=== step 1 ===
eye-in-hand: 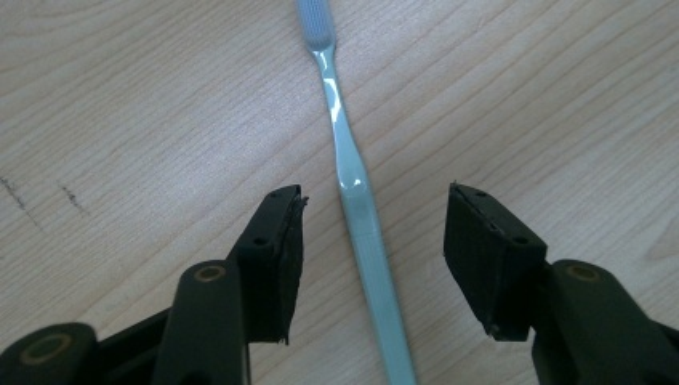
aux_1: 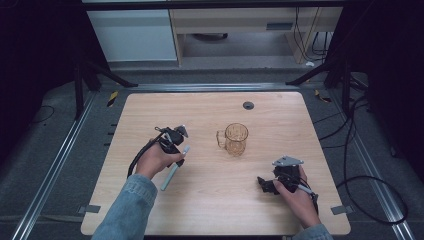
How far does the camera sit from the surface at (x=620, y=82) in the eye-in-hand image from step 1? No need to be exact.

~14 centimeters.

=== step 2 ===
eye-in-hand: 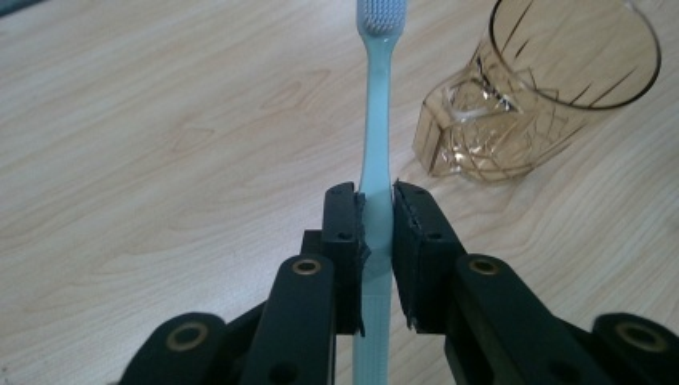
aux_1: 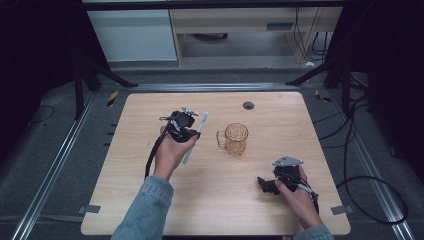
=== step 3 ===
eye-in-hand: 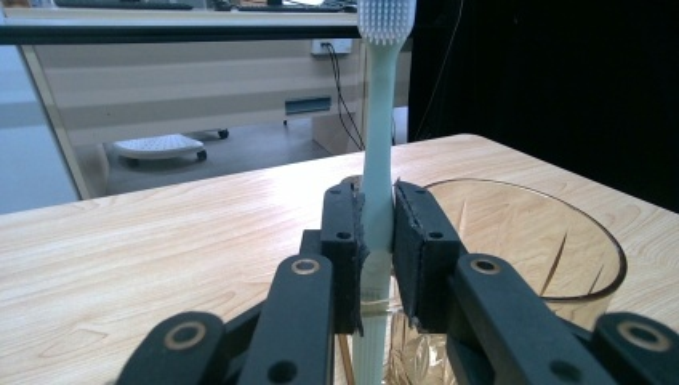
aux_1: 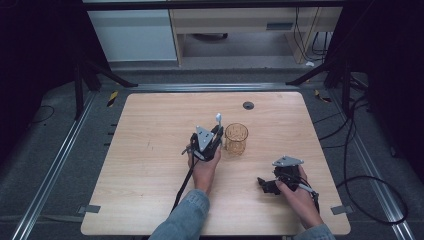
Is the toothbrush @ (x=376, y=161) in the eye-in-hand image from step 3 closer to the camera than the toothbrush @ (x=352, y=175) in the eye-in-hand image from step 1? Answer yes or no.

Yes.

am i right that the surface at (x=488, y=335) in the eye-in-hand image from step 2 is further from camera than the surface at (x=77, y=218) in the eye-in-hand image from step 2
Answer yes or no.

No.

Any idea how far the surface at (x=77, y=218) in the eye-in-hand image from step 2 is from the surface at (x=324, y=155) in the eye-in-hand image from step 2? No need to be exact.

~17 centimeters.

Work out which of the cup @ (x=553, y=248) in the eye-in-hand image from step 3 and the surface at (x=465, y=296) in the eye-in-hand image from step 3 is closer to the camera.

The surface at (x=465, y=296) in the eye-in-hand image from step 3.

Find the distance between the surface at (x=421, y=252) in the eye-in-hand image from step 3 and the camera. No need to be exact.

~8 centimeters.

